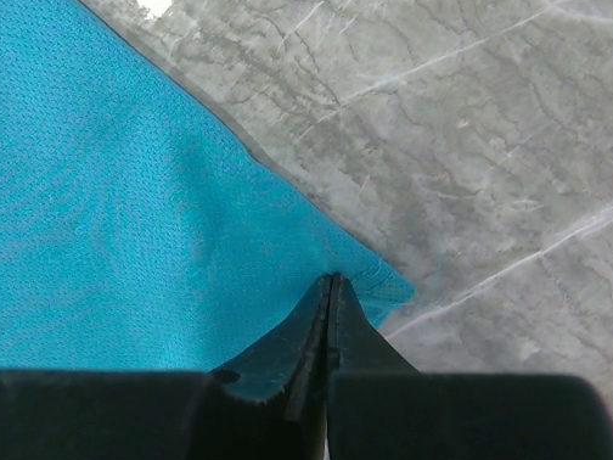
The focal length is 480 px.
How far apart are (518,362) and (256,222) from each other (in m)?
0.112

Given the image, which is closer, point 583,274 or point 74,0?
point 74,0

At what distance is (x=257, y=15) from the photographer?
0.125m

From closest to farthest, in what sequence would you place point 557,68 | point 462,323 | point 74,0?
point 74,0 → point 557,68 → point 462,323

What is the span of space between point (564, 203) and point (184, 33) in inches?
5.09

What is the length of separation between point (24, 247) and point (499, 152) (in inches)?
5.54

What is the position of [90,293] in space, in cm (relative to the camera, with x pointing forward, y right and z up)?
(14.4, -6.2, -1.8)

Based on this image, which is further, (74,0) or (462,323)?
(462,323)

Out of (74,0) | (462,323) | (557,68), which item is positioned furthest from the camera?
(462,323)

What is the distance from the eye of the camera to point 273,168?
138 millimetres

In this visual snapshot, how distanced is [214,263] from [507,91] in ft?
0.334

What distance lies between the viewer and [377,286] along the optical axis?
0.502 feet

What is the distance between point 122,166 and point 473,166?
0.102m

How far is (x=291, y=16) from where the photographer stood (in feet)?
0.414

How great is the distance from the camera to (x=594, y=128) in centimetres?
14.7

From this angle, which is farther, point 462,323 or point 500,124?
point 462,323

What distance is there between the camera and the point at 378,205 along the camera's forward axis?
0.478 ft

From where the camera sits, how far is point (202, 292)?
14.4 cm

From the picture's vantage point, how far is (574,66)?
0.460ft

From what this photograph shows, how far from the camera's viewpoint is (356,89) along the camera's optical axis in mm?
134

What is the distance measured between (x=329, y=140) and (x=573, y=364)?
13.1cm

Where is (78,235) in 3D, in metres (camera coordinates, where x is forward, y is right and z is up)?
(0.137, -0.062, -0.001)

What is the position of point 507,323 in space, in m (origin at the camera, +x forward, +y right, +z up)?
(0.167, 0.073, -0.034)
